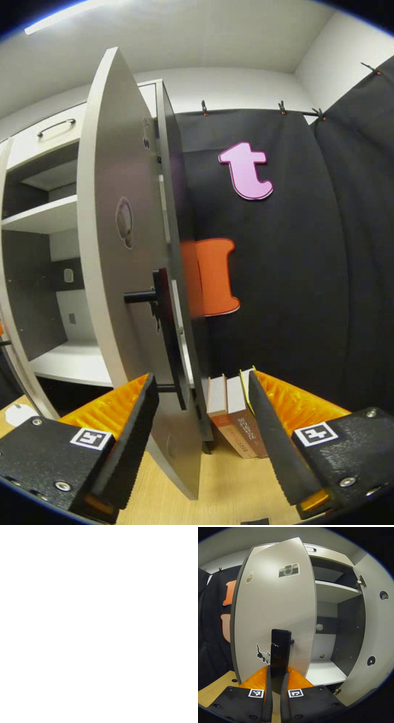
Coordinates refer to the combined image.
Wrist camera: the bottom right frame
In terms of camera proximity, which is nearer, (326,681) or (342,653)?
(326,681)

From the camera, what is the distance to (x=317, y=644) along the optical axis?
54.7 centimetres

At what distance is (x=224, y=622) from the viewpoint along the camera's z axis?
1.817 feet

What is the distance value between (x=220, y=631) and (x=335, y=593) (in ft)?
2.963

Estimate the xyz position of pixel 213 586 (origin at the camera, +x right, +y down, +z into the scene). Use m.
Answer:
(-0.820, -0.488, 0.513)

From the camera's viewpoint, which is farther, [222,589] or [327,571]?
[222,589]

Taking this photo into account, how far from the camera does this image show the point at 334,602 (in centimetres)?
49.8

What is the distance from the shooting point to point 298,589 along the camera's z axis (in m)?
0.142

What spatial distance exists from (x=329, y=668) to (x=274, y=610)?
1.490ft

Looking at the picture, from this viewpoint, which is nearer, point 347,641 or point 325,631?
point 347,641

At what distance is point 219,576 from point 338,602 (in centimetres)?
122.2

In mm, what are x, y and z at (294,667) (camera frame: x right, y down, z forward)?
(2, 85, 139)

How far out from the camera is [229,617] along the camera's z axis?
1.815 feet

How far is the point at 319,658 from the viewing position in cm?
54.7

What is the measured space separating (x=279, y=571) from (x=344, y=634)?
18.23 inches

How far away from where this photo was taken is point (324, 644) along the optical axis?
0.547 m

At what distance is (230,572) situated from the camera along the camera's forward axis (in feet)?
1.884

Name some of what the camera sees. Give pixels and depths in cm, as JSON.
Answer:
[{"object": "shelves", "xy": [335, 590], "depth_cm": 32.0}]
